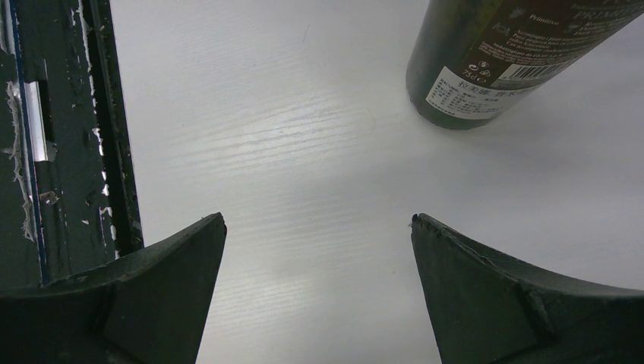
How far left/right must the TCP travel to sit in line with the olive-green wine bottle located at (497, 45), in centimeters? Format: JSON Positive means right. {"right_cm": 7.0}
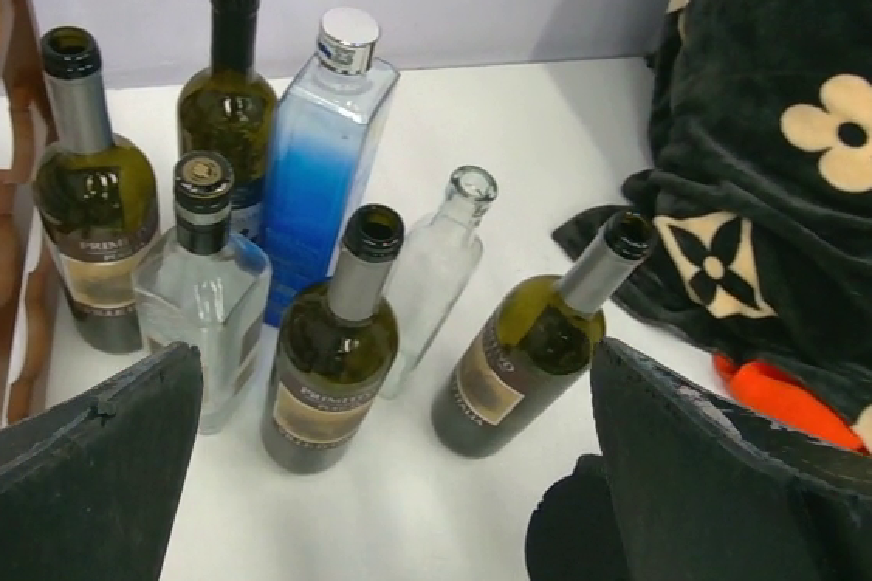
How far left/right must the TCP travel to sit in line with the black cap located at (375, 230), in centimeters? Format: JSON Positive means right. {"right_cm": -1.0}
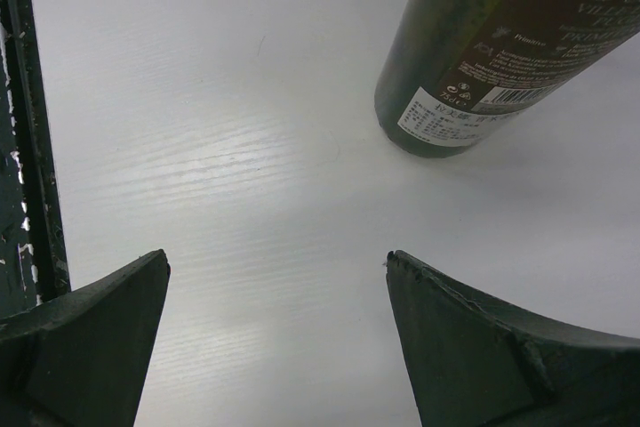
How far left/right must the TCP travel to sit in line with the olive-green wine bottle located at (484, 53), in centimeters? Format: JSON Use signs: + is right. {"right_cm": 7.0}
